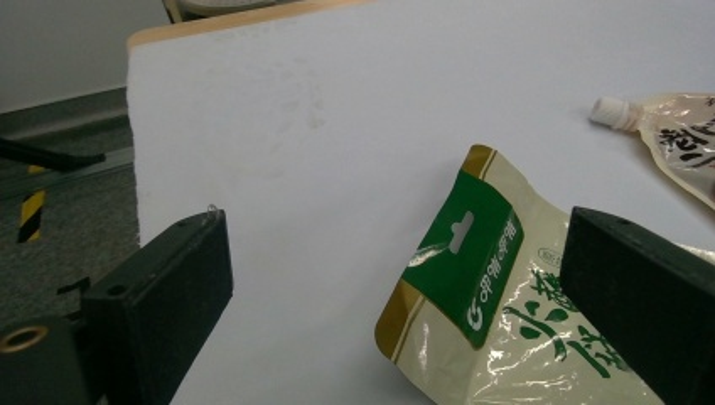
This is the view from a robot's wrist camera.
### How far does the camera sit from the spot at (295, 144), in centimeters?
24.6

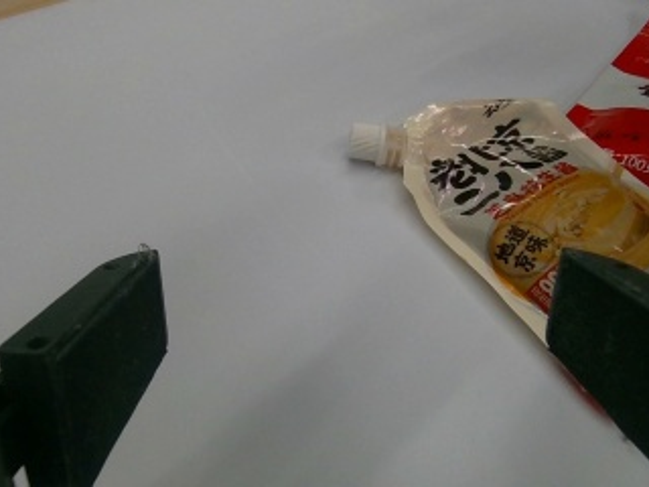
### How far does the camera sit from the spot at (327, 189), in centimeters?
21.1

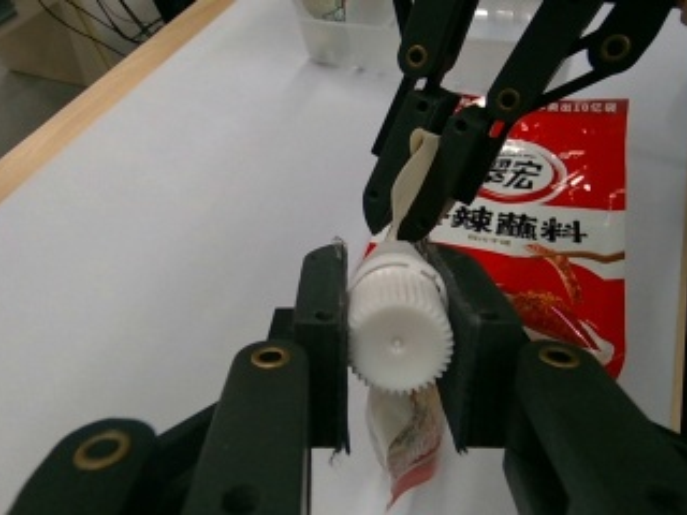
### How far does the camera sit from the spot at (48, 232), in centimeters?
36.0

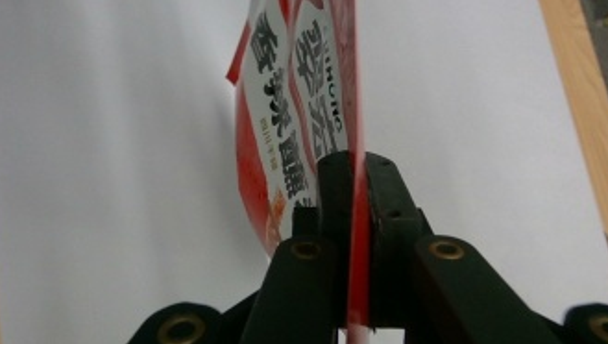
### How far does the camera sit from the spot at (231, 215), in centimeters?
29.3

